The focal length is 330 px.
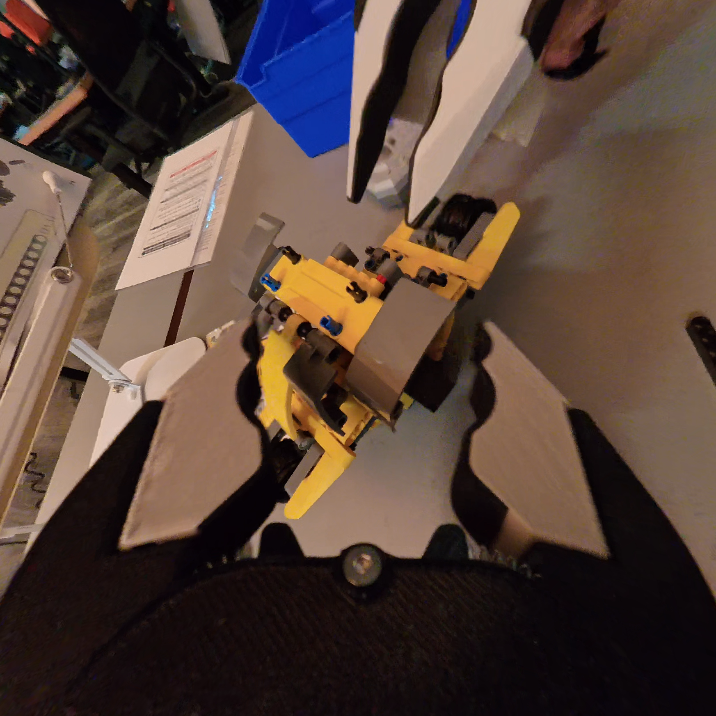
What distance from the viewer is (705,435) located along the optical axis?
15.6cm

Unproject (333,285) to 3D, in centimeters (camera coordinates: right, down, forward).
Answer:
(-1.0, -3.0, 13.9)

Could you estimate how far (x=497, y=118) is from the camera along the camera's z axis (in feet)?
0.390

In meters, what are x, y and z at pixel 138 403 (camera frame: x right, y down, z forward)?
(-0.245, 0.050, 0.380)

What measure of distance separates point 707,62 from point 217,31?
3.104m

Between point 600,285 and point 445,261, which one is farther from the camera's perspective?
point 600,285

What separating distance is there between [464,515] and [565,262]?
0.685ft

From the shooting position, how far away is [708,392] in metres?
0.161

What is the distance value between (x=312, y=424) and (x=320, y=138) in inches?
13.83

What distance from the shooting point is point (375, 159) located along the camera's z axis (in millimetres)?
155

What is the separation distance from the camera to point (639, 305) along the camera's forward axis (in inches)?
7.39

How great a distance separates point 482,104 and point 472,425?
165mm

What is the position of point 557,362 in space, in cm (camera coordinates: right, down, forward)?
(12.3, 0.3, 19.9)

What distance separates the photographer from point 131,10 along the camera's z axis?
1785 mm

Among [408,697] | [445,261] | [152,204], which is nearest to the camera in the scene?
[408,697]

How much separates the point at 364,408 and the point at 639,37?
358 mm

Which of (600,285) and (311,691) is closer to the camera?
(311,691)

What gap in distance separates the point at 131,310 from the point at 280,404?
0.450m

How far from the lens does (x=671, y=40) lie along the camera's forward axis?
23.2cm

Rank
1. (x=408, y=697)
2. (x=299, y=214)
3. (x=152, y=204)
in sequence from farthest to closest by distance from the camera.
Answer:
(x=152, y=204) > (x=299, y=214) > (x=408, y=697)

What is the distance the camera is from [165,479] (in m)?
0.071

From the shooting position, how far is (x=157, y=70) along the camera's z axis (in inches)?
65.71

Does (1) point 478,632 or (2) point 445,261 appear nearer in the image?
(1) point 478,632
